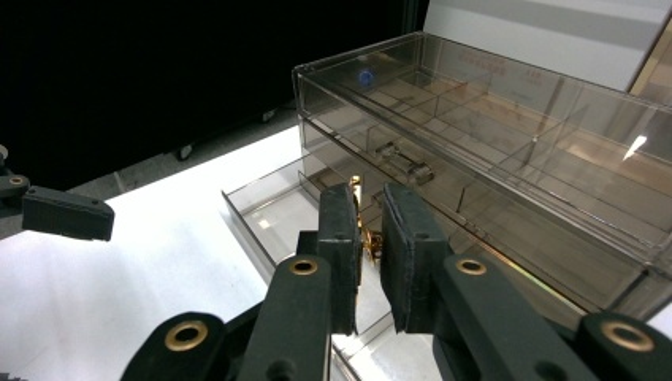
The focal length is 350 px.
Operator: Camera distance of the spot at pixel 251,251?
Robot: Roughly 25.7cm from the viewpoint.
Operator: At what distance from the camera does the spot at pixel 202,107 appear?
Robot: That's 108.8cm.
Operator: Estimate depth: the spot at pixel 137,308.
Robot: I'd say 22.5cm.
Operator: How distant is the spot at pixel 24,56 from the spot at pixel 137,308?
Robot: roughly 88.5cm
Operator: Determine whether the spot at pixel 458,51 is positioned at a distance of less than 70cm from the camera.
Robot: yes
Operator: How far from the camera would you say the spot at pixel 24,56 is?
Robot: 77.8cm.
